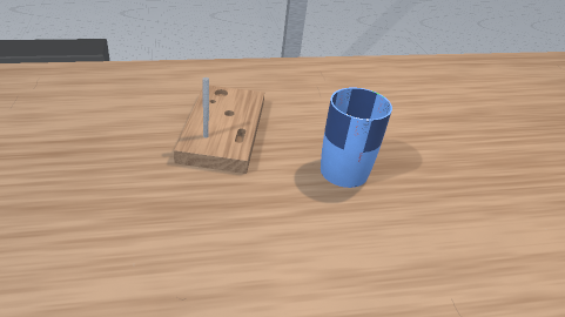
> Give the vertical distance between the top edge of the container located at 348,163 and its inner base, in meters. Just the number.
0.064
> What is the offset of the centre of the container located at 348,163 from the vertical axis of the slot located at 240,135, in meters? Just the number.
0.094
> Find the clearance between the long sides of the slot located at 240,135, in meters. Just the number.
0.007
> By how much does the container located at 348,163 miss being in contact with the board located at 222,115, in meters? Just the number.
0.060
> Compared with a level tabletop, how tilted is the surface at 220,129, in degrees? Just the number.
0
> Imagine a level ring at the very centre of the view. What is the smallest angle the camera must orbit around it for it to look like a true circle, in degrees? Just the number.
52
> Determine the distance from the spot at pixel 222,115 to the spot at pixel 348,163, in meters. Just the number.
0.129
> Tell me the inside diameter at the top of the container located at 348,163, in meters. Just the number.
0.044
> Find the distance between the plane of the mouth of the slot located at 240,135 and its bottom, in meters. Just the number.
0.008
